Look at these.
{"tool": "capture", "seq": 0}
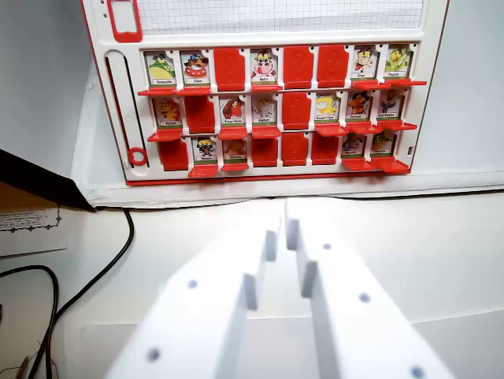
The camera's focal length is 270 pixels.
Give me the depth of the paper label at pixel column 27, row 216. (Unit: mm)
303 millimetres
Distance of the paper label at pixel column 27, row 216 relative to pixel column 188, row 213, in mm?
177 millimetres
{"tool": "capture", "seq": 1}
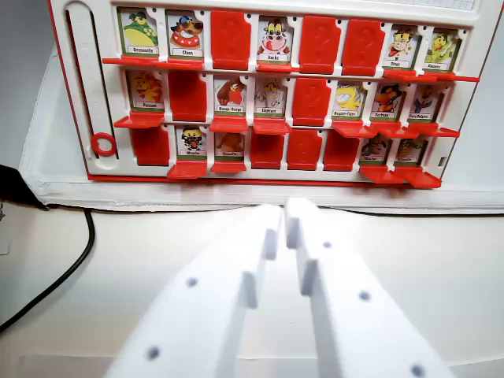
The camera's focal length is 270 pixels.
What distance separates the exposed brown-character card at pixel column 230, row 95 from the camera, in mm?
213 millimetres
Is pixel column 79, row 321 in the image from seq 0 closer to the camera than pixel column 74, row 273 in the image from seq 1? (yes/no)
no
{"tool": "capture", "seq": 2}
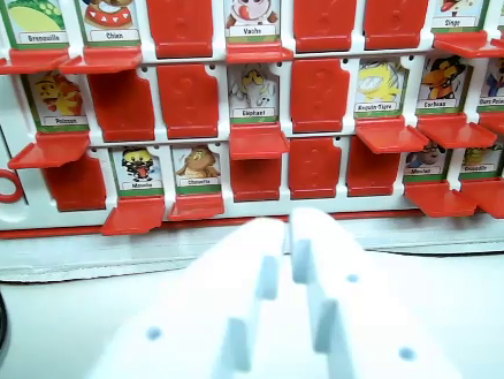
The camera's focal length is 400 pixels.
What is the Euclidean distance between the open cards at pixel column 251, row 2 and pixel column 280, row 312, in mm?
178 millimetres
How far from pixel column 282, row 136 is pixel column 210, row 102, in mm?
40 millimetres
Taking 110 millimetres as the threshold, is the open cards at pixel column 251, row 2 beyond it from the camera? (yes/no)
yes
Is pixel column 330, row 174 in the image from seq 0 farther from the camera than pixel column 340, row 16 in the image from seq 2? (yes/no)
yes
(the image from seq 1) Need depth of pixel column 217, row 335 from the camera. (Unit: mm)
51 millimetres
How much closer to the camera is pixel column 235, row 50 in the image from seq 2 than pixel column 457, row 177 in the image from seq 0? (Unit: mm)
136 millimetres
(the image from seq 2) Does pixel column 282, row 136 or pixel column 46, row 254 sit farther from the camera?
pixel column 46, row 254
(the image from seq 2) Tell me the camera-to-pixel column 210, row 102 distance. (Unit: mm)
194 millimetres
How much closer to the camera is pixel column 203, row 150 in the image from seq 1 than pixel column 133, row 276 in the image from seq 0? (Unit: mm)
44 millimetres
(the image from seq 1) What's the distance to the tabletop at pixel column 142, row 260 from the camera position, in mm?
234 millimetres
